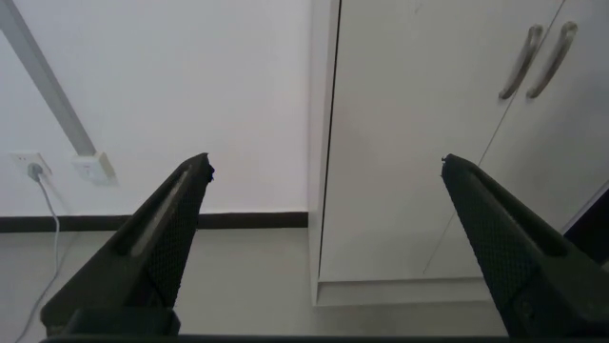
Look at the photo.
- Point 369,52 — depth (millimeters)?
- 315 millimeters
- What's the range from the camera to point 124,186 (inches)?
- 28.8 inches
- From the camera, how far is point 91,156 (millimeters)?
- 658 millimeters
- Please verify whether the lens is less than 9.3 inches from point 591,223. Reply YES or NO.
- NO
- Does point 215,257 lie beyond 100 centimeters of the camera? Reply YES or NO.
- NO
